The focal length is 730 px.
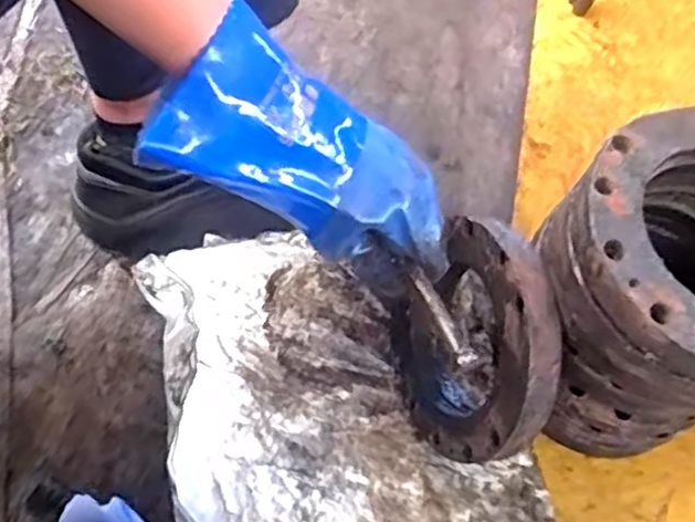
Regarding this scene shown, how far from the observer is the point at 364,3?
0.885 metres

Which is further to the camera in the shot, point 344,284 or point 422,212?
point 344,284

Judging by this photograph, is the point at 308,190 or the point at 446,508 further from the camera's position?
the point at 446,508

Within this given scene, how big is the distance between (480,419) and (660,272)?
187 mm

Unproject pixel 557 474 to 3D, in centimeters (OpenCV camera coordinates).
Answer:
(19.1, 19.4, 66.0)

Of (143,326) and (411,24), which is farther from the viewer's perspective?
(411,24)

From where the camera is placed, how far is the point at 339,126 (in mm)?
422

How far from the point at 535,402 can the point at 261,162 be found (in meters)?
0.275

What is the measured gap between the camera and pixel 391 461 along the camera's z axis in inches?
25.44

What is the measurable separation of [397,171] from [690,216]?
296 millimetres

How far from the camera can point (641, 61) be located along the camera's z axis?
2.852 ft

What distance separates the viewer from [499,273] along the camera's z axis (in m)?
0.549

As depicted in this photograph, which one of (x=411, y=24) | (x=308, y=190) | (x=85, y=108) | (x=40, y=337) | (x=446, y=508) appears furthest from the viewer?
(x=411, y=24)

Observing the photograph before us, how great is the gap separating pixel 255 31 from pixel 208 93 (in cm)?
4.3

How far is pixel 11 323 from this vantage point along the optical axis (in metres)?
0.684

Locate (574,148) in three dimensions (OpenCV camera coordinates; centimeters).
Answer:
(25.2, -12.5, 80.6)

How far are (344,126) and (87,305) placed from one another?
387 mm

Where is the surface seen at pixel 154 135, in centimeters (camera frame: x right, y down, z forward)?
(-10.0, -6.5, 38.4)

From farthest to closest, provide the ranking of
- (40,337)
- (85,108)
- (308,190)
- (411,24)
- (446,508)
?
(411,24)
(85,108)
(40,337)
(446,508)
(308,190)

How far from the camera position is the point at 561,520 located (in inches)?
25.41

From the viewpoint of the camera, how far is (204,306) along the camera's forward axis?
65.8cm

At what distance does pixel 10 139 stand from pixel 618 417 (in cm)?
63.4

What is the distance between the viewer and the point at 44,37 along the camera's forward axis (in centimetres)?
81.5
